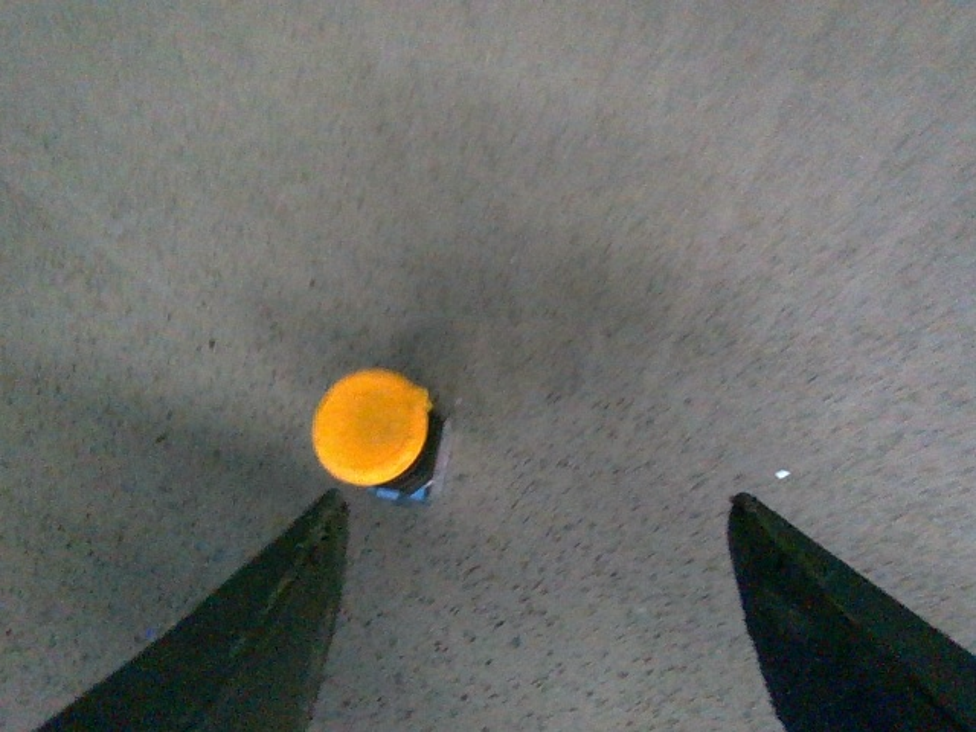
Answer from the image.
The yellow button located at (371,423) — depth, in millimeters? about 187 millimeters
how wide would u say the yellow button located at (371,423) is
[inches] about 1.4 inches
